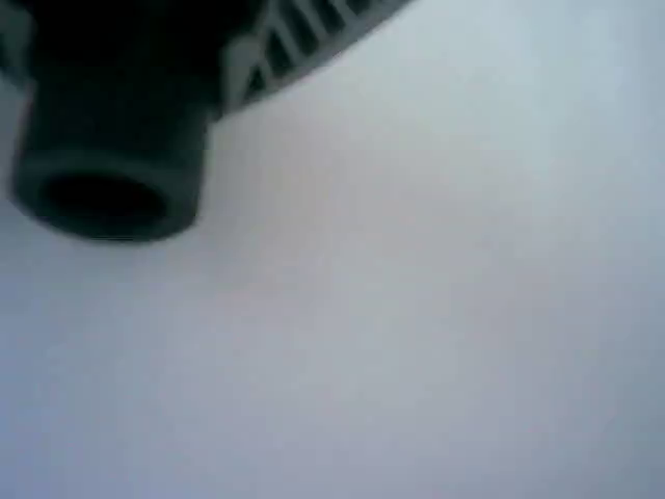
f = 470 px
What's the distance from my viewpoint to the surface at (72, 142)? ~60 mm
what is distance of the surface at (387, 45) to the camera ~109 mm
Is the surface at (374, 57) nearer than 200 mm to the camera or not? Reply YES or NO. YES
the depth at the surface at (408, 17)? ~107 mm
